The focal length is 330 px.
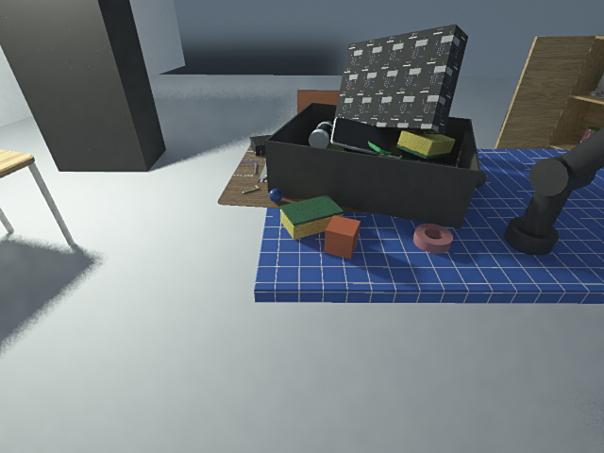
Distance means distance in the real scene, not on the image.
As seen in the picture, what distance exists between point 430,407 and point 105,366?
105.4cm

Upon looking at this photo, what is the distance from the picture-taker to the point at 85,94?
196.8cm

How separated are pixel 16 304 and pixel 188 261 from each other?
0.663m

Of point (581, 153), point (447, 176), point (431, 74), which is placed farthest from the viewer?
point (431, 74)

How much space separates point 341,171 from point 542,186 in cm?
32.8

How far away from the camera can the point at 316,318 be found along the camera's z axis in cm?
126.9

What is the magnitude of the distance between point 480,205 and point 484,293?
265 mm

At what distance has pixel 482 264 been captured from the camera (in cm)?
54.8

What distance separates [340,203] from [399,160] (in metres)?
0.150

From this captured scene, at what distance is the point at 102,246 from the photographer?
5.289 feet

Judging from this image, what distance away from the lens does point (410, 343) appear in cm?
118.4

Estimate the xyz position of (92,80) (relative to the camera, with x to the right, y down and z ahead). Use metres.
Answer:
(-1.215, -0.847, 1.922)

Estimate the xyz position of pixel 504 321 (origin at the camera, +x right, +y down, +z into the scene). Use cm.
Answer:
(77.4, 36.3, 126.4)

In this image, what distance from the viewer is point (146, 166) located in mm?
2249

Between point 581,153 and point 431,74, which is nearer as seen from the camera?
point 581,153

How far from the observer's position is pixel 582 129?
6.718ft

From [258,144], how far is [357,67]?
311 mm

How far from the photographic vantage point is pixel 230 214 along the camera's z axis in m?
1.849

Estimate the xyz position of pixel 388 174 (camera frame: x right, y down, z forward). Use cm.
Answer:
(16.1, -9.7, 61.6)

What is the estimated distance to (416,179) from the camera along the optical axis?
60.3 centimetres

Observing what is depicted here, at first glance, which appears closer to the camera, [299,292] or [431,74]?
[299,292]

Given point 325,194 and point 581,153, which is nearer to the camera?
point 581,153

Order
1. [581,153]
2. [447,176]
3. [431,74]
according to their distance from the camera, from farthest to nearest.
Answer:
[431,74], [447,176], [581,153]
